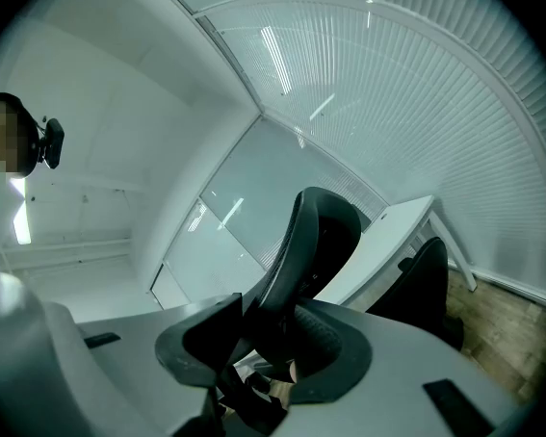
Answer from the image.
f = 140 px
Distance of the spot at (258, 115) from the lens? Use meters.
1.530
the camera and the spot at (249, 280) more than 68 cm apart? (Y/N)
Y
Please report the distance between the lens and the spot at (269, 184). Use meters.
1.481
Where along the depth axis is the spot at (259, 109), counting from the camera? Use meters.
1.448
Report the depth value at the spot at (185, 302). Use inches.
72.1
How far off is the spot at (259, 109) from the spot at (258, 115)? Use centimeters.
8.6
